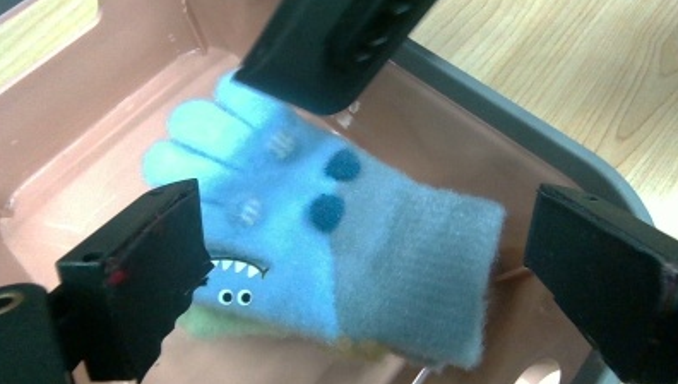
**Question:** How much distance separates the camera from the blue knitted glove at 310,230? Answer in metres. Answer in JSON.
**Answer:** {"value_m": 0.133}

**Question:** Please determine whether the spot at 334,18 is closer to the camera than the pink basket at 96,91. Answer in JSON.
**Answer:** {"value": true}

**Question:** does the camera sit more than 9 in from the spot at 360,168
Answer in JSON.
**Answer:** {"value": false}

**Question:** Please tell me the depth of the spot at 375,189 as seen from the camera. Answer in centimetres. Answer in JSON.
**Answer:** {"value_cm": 13.9}

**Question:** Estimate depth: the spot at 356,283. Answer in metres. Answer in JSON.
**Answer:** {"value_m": 0.126}

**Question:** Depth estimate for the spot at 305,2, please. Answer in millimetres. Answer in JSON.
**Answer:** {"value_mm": 61}

